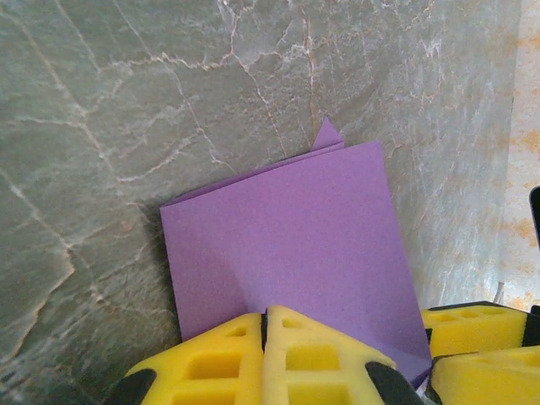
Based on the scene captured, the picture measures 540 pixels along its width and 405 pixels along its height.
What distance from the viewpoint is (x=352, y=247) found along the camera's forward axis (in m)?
0.12

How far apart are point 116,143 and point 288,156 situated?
5.2 cm

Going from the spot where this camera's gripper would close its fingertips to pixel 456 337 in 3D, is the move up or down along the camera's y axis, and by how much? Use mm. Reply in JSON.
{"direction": "down", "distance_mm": 22}

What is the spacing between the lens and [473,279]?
0.36 meters

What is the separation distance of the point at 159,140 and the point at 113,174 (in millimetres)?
12

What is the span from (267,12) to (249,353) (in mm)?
85

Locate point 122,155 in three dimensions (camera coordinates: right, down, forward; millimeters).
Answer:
(-28, -9, 64)

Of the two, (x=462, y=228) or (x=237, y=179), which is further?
(x=462, y=228)

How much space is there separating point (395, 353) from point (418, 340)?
0.01 metres

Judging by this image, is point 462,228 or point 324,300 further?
point 462,228

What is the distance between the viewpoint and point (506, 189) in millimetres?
525

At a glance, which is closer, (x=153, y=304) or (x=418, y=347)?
(x=153, y=304)

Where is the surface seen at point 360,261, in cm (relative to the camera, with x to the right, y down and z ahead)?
(3.4, 2.1, 11.8)

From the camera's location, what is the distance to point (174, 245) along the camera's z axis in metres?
0.07

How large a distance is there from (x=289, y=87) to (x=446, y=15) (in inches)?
6.54

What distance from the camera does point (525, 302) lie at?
548 mm

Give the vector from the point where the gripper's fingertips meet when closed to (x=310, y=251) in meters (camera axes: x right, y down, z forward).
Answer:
(0.013, -0.020, 0.010)

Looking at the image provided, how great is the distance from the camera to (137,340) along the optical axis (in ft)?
0.23

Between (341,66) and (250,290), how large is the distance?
3.31 inches

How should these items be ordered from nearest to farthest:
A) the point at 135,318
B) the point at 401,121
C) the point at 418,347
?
the point at 135,318, the point at 418,347, the point at 401,121

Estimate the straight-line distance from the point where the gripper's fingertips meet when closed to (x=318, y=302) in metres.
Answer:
0.02

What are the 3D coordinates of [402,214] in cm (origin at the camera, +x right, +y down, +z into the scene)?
(7.3, 0.6, 17.7)

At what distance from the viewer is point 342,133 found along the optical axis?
0.405 ft

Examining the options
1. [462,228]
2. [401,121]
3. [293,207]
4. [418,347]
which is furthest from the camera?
[462,228]

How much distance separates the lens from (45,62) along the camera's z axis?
53 mm

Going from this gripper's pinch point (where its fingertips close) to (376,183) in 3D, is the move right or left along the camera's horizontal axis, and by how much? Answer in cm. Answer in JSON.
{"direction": "right", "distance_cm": 4.1}

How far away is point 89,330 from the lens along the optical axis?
0.204 feet
